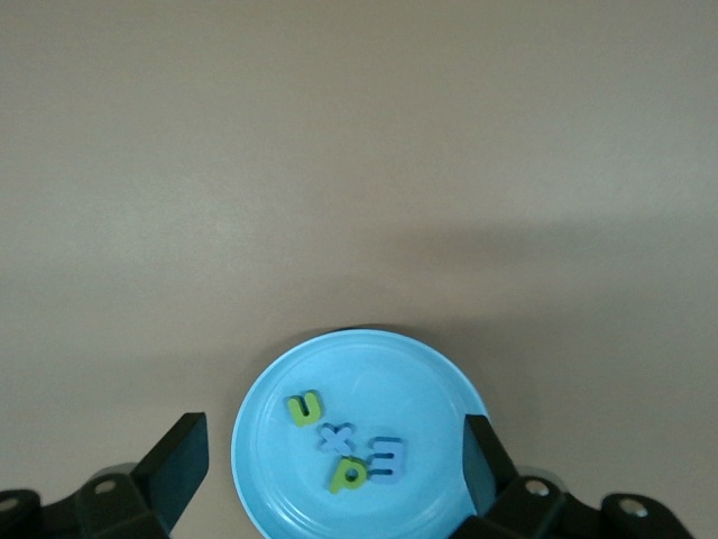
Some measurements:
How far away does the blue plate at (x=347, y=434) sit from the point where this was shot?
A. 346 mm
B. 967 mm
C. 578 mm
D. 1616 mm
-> A.
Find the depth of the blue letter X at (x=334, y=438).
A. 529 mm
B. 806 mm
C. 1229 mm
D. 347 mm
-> D.
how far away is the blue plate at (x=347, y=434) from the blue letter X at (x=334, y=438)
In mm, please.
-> 11 mm
